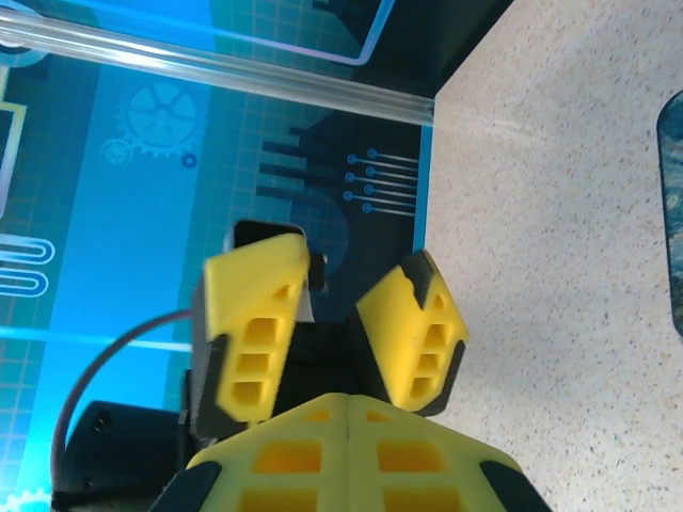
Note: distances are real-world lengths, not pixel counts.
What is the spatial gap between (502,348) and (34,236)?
0.73 meters

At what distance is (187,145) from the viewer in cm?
74.8

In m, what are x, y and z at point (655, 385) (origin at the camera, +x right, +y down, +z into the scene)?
(0.212, 0.085, 0.280)

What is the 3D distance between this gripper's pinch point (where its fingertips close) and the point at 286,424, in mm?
22

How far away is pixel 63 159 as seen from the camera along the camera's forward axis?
27.68 inches

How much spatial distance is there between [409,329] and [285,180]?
0.66m

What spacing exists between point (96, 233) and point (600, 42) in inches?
29.16

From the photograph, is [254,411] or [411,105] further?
[411,105]

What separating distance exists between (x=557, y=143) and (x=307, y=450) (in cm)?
43.2

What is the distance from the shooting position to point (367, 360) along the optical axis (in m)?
0.19

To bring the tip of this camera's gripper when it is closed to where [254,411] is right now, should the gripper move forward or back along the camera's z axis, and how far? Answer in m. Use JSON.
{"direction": "forward", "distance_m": 0.046}

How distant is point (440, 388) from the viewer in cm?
16.8

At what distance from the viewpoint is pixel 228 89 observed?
2.542 ft

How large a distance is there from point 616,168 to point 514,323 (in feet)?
0.60

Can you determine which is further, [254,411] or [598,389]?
[598,389]

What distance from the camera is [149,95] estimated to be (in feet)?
2.44

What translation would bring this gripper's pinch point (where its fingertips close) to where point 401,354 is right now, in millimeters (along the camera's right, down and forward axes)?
(22, 2, 70)

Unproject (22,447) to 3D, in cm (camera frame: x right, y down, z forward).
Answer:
(-49.5, 29.0, 64.0)

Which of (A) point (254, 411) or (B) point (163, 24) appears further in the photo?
(B) point (163, 24)

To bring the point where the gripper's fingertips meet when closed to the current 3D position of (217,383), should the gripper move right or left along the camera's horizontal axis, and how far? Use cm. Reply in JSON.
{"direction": "left", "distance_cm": 4.1}

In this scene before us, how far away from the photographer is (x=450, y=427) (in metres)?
0.55

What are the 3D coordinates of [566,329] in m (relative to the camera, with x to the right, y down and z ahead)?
(0.198, 0.061, 0.368)

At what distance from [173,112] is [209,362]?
2.428 ft

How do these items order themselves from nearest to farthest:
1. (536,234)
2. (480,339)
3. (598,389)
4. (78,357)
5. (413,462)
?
(413,462)
(598,389)
(536,234)
(480,339)
(78,357)

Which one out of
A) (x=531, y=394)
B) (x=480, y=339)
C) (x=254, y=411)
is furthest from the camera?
(x=480, y=339)

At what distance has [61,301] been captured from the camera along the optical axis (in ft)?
2.21

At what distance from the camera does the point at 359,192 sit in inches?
31.55
